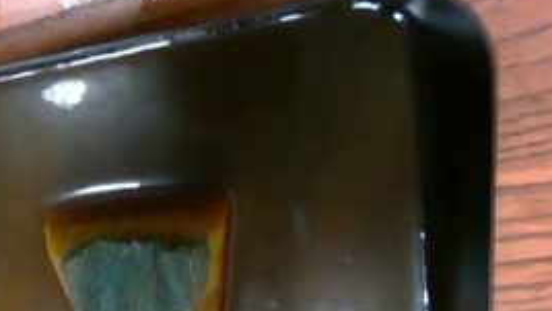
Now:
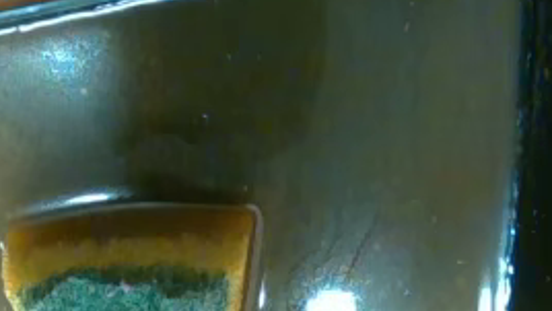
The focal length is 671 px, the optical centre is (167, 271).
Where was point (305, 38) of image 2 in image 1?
[263, 71]
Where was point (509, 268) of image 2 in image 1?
[422, 242]
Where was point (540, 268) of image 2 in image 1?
[443, 236]
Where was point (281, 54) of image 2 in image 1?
[246, 82]
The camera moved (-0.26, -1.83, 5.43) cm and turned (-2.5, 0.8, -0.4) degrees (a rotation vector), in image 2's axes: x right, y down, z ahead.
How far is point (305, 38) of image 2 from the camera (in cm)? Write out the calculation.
In image 1: (263, 71)
Lens distortion: small
Without the rotation = (263, 71) rotated by (2.5, -0.8, 0.4) degrees = (256, 40)
Parallax in x = 256 − 305 = -49 px
Pixels from centre = 256 − 167 = 89 px
Depth = (focal length × move right − pixels from centre × move ahead) ÷ parallax = (671 × (-0.26) − 89 × 5.43) ÷ (-49) = (-174.46 − 483.27) ÷ (-49) = -657.73 ÷ (-49) = 13.4 cm
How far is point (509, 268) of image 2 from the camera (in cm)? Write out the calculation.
In image 1: (422, 242)
Lens distortion: small
Without the rotation = (422, 242) rotated by (2.5, -0.8, 0.4) degrees = (412, 215)
Parallax in x = 412 − 509 = -97 px
Pixels from centre = 412 − 167 = 245 px
Depth = (focal length × move right − pixels from centre × move ahead) ÷ parallax = (671 × (-0.26) − 245 × 5.43) ÷ (-97) = (-174.46 − 1330.35) ÷ (-97) = -1504.81 ÷ (-97) = 15.5 cm
